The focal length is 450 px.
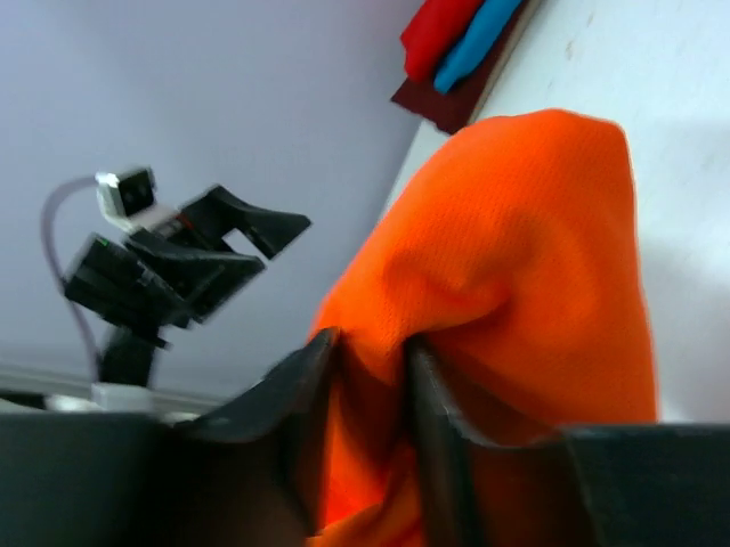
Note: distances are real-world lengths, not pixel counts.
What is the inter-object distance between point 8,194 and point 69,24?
265mm

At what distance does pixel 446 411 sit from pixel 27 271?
2.839 feet

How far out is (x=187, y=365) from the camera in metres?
0.879

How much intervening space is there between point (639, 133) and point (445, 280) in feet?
1.149

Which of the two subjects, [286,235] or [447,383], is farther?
[286,235]

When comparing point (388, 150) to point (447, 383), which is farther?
point (388, 150)

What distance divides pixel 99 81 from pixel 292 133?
0.934 ft

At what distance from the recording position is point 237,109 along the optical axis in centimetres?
70.9

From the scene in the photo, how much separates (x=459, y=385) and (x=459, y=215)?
0.162 feet

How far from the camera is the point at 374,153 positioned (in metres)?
0.806

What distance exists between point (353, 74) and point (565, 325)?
27.92 inches

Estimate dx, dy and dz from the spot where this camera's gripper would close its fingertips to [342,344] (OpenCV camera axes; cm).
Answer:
(-0.8, 0.1, -1.7)

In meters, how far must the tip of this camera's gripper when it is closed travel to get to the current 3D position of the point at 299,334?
0.797

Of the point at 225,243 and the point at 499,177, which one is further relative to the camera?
the point at 225,243

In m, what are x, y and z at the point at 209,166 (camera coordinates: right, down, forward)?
(-0.271, -0.187, 0.733)

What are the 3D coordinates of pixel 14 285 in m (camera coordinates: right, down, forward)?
(-0.588, 0.008, 0.724)

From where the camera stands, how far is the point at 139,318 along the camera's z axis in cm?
47.8

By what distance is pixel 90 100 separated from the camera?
25.42 inches

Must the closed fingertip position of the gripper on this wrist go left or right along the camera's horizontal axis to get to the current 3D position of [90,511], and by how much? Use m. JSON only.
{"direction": "left", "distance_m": 0.018}

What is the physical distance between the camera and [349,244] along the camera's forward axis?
87.0 centimetres

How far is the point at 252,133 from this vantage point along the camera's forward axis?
2.397 feet

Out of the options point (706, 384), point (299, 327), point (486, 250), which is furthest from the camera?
point (299, 327)

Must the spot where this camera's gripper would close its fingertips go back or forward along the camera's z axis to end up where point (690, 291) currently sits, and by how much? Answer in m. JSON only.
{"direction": "forward", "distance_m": 0.159}

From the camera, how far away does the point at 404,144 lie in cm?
81.4

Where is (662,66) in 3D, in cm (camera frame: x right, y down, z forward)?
(24.3, -18.1, 37.4)

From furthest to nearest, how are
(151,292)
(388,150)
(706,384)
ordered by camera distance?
(388,150), (151,292), (706,384)

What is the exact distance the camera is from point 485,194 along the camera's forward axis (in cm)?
12.3
